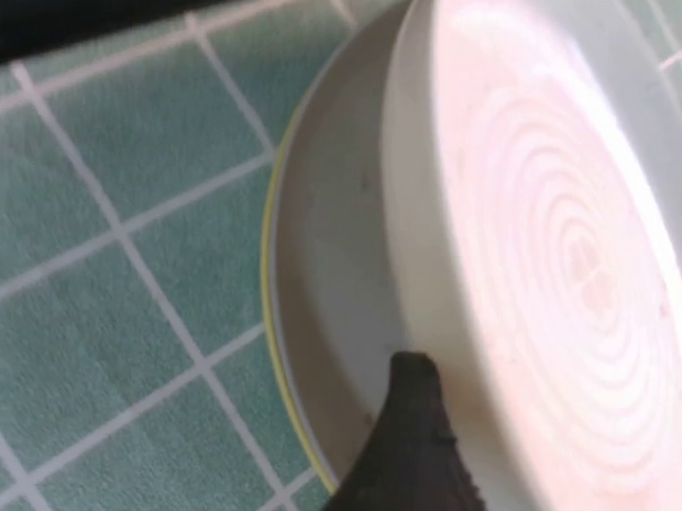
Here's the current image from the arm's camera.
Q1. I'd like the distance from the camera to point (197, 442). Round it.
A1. about 17 cm

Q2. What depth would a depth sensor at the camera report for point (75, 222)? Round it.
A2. about 17 cm

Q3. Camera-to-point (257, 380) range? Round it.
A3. about 18 cm

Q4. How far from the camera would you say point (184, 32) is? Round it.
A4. about 20 cm

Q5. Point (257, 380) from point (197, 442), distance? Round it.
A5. about 2 cm

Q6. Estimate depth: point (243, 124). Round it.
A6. about 20 cm

